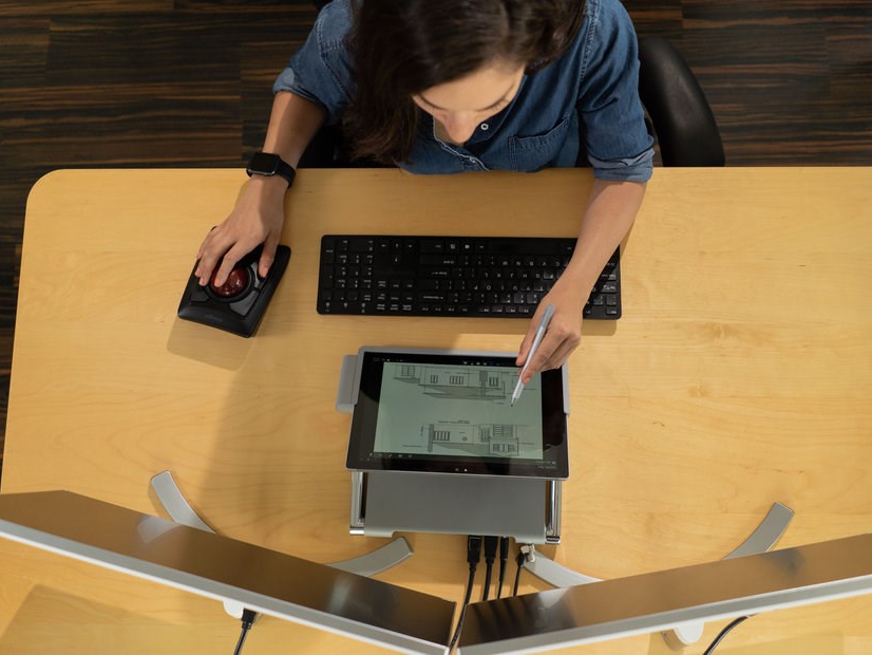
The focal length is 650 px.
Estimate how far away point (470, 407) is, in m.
0.89
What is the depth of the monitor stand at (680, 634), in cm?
92.9
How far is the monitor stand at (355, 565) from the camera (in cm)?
95.0
